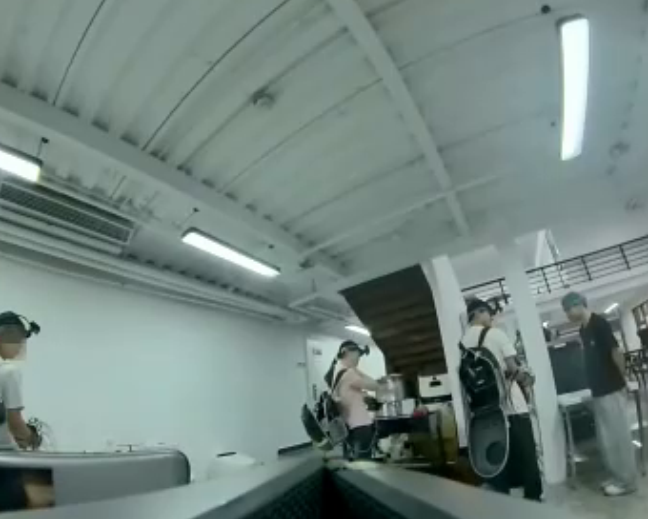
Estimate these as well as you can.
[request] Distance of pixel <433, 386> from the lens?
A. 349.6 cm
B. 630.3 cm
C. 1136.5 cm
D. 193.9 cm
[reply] A
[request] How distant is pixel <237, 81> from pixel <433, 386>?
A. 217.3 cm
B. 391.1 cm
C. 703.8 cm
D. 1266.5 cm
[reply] B
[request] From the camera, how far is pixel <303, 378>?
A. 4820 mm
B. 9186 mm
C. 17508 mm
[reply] A
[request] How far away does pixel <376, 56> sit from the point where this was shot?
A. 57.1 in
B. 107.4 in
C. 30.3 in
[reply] A
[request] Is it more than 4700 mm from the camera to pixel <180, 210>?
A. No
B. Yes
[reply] A
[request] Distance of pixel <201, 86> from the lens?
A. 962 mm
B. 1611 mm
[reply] B
